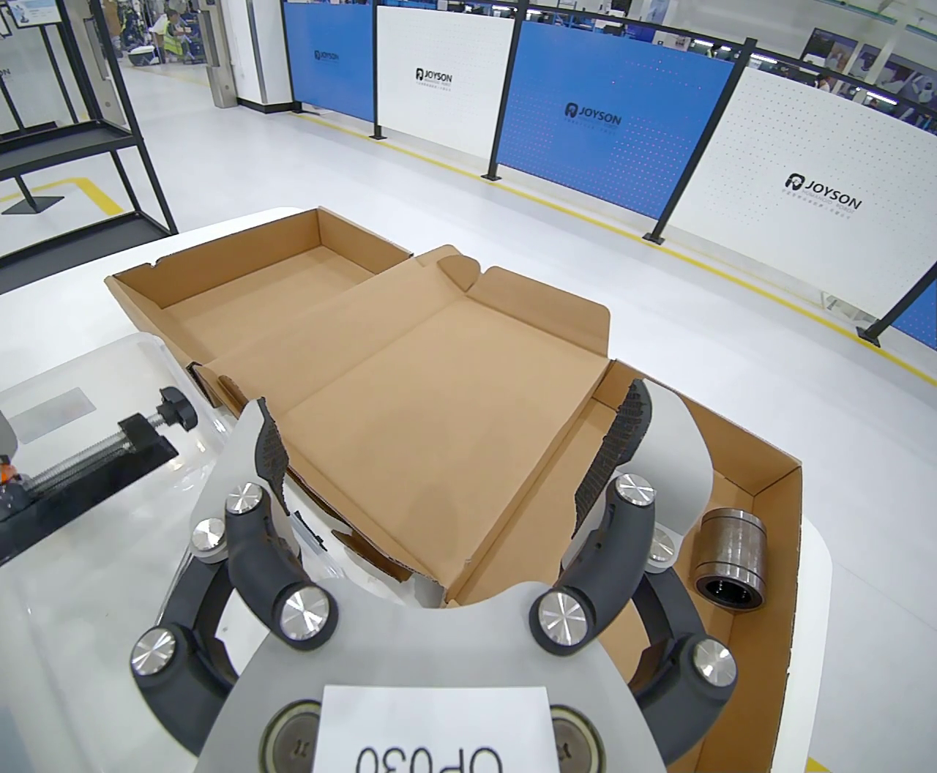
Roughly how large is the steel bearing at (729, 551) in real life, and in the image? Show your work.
Physical size ≈ 8.3 cm
Opposite edges: (726, 609), (733, 509)
Size in the image = √((733 - 726)² + (609 - 509)²) = 100 px
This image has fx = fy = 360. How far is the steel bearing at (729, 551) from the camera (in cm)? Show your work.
Distance = focal length · physical size / size in the image = 360 · 8.3 / 100 = 29.9 cm
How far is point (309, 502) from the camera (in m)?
0.265
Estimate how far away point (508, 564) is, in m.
0.299
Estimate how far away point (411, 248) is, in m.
2.017
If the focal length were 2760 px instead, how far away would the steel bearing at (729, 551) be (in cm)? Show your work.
Distance = focal length · physical size / size in the image = 2760 · 8.3 / 100 = 229.1 cm
